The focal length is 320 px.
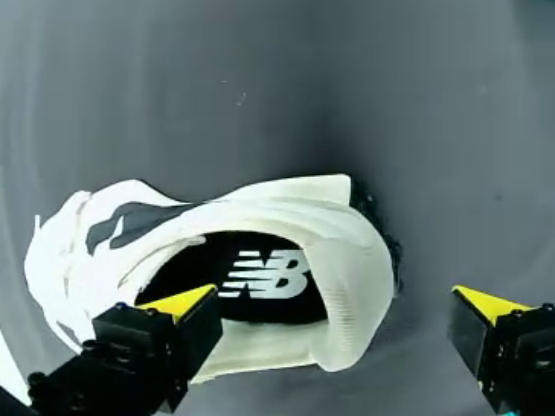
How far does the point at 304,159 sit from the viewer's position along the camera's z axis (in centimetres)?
20.6

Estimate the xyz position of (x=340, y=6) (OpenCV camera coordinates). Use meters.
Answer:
(0.039, -0.137, 0.184)

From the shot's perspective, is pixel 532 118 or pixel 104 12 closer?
pixel 532 118

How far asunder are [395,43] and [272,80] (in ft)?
0.286

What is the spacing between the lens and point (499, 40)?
0.166 m

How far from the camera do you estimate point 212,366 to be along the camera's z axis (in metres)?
0.140

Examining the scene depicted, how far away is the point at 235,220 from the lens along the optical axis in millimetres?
136

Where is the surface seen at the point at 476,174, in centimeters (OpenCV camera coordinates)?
(13.4, -2.1, 18.7)

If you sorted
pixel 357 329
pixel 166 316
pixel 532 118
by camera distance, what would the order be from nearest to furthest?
pixel 166 316 → pixel 357 329 → pixel 532 118

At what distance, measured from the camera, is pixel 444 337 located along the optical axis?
0.210 meters

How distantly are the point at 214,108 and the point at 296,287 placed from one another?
0.422 ft

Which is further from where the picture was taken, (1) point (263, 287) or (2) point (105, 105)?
(2) point (105, 105)

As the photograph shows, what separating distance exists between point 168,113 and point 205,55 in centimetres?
4.9

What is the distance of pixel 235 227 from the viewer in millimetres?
136

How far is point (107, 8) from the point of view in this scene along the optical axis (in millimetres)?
214

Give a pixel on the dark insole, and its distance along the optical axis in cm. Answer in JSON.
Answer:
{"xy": [259, 282], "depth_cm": 18.1}

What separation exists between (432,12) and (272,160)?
15.4 centimetres

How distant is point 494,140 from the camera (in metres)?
0.180
